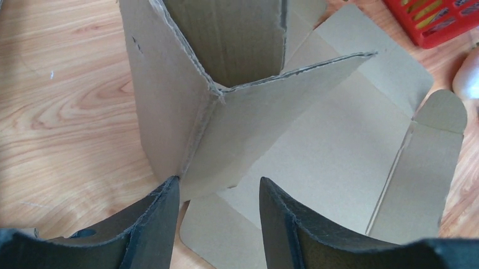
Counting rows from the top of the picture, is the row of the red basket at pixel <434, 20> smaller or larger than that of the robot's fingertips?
smaller
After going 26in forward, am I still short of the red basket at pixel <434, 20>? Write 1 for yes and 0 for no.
0
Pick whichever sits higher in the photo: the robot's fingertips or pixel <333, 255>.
the robot's fingertips
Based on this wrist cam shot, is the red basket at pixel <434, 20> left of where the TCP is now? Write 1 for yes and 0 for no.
0
